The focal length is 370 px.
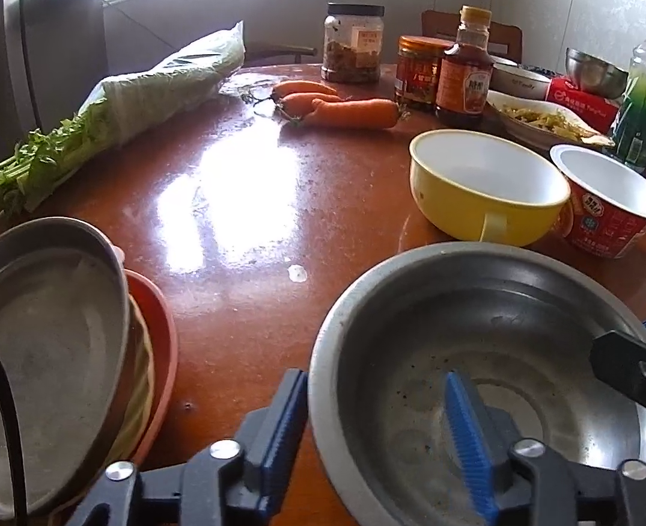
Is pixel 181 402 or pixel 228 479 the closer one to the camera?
pixel 228 479

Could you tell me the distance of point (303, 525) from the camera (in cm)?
10.9

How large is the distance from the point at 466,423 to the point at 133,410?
0.367 feet

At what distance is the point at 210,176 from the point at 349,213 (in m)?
0.131

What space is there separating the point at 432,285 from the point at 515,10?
151.4 centimetres

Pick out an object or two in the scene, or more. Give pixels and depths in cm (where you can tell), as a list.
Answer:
- red paper noodle cup (613, 198)
- large steel bowl (479, 336): 15.8 cm
- sauce bottle (465, 69): 35.5 cm
- round brown table (240, 235): 23.7 cm
- yellow bowl (479, 186)

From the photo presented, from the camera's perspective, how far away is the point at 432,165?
0.251 meters

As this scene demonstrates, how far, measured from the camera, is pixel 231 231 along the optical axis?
241 mm

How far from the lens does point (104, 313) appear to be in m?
0.142

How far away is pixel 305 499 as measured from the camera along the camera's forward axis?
0.117 metres

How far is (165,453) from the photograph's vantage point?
0.128m

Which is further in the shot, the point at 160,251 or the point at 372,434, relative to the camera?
the point at 160,251

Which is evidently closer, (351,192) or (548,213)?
(548,213)

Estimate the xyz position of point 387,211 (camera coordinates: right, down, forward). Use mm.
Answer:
(45, -37, 257)

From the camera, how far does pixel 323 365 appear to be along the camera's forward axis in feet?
0.368

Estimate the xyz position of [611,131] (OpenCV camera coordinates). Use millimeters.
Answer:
(381, -189, 364)

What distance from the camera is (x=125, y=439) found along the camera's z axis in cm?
10.6

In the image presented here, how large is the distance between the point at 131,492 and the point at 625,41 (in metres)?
1.275
